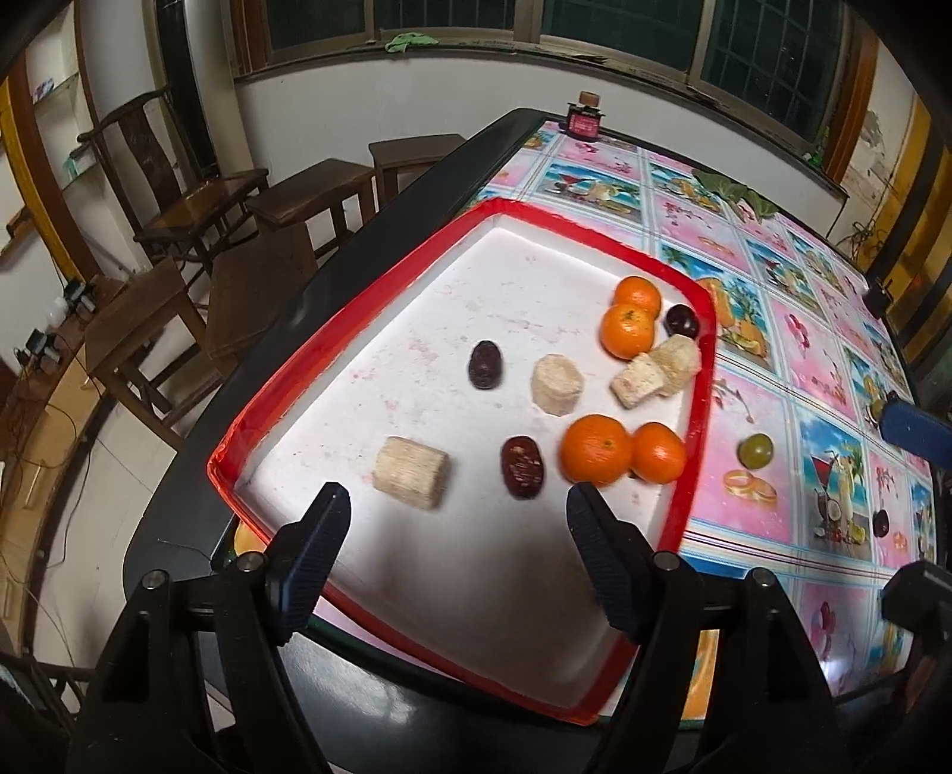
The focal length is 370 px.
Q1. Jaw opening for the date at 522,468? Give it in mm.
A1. Approx. 20 millimetres.

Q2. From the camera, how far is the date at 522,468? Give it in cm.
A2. Approx. 16.2 centimetres.

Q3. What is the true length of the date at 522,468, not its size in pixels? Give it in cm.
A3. Approx. 3.0 centimetres.

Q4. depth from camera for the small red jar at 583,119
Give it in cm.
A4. Approx. 46.0 centimetres.

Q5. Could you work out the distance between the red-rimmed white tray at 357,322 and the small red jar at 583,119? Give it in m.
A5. Approx. 0.550 metres.

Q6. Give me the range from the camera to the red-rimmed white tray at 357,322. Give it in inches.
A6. Approx. 8.2 inches.

